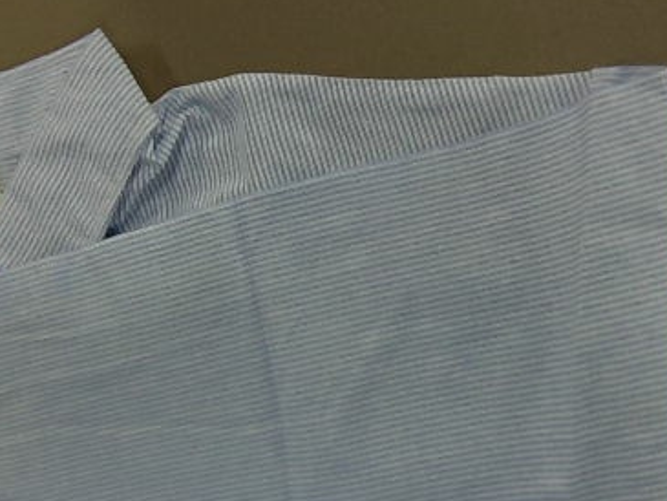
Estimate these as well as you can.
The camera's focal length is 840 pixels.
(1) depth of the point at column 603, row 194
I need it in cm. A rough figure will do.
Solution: The depth is 30 centimeters.
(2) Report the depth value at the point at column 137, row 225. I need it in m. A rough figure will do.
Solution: Approximately 0.36 meters.
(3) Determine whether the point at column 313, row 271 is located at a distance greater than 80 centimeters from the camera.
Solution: No
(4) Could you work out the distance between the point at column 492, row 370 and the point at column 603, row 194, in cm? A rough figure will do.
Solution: 8 centimeters
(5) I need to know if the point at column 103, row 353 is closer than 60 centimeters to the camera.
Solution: Yes
